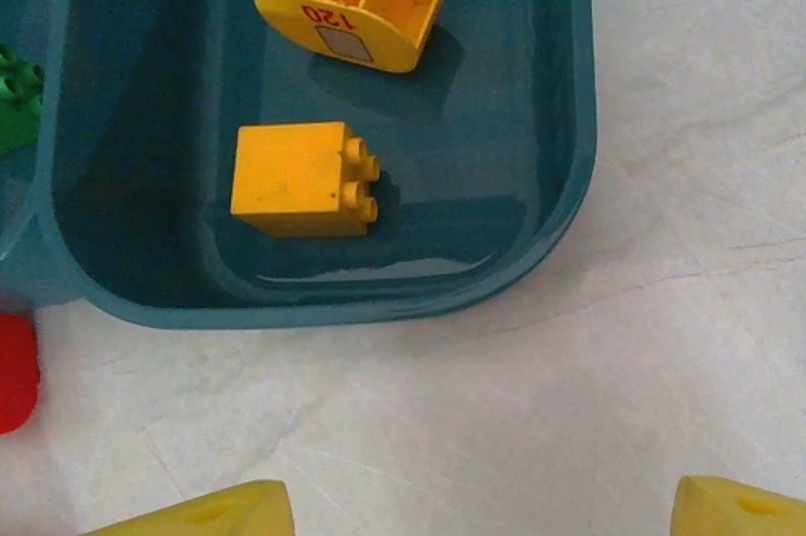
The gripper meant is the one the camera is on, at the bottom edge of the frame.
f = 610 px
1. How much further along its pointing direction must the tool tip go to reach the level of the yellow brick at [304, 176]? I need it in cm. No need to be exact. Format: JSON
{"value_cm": 13}
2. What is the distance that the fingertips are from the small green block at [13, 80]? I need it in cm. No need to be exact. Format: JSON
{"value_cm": 27}
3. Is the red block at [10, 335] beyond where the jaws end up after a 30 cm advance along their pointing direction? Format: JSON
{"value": false}
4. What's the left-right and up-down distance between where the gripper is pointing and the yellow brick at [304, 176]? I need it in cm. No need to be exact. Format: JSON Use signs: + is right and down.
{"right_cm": -6, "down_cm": -2}
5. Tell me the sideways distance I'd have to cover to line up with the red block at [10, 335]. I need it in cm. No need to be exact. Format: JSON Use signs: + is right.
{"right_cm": -18}
